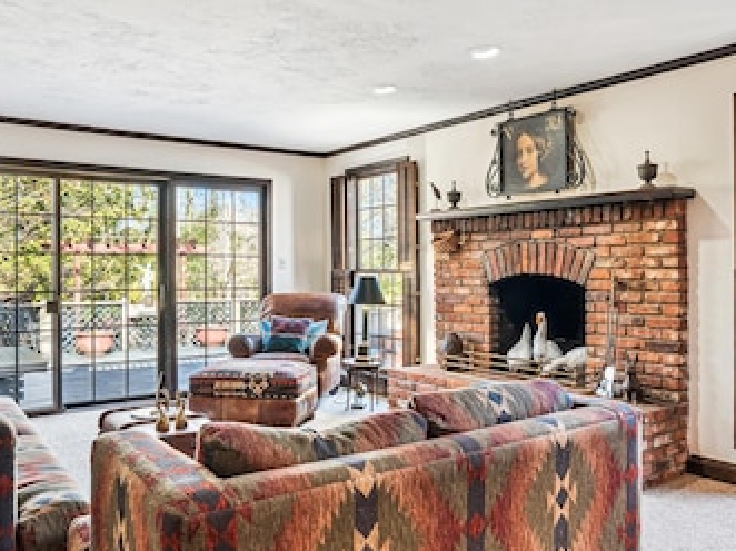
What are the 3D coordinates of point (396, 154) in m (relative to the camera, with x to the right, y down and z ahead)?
(0.27, -1.07, 6.16)

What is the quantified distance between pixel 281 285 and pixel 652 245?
12.7ft

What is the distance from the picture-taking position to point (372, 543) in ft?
5.33

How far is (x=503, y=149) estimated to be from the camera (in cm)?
503

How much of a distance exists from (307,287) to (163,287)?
4.80 feet

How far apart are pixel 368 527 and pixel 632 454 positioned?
3.38 feet

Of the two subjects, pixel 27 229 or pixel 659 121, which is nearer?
pixel 659 121

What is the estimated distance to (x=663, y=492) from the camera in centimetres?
361

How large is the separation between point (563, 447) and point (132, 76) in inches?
141

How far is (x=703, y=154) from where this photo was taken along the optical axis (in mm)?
3847

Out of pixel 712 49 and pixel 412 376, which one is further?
pixel 412 376

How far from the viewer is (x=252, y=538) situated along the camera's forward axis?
4.78 ft

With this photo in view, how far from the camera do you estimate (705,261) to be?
151 inches

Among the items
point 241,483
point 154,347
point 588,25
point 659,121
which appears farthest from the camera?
point 154,347

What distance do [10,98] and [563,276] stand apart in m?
4.02

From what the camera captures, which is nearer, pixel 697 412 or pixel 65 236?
pixel 697 412

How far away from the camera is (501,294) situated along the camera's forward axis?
5174 mm

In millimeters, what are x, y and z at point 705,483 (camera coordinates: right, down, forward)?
(1875, 1151, 3757)

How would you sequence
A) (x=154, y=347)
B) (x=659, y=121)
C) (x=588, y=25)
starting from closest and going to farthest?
(x=588, y=25)
(x=659, y=121)
(x=154, y=347)

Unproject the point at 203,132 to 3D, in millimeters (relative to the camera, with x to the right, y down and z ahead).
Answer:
(-1406, -1235, 6060)

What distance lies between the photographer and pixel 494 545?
1837 mm

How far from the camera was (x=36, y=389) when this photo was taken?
19.0 feet

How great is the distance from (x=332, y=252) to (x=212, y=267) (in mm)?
1196
